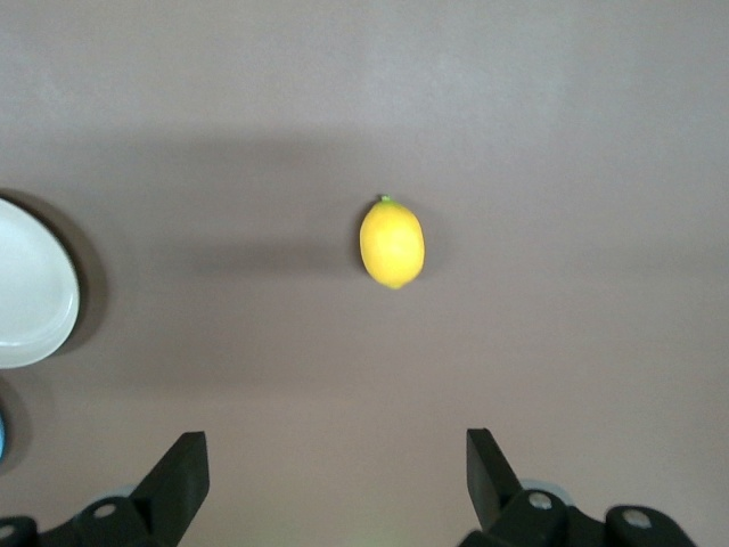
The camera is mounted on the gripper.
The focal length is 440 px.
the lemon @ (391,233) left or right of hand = right
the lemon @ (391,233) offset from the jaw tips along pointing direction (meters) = 0.25
